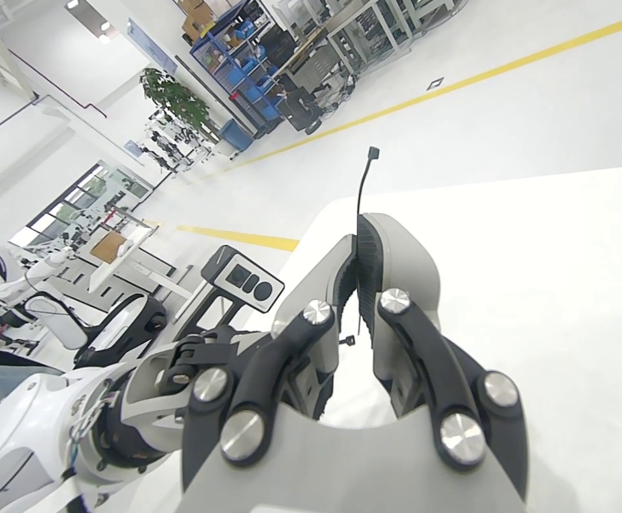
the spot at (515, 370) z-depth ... 22.3cm
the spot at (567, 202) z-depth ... 26.4cm
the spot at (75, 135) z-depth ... 592.0cm
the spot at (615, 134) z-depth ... 90.8cm
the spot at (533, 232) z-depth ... 27.3cm
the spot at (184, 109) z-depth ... 500.3cm
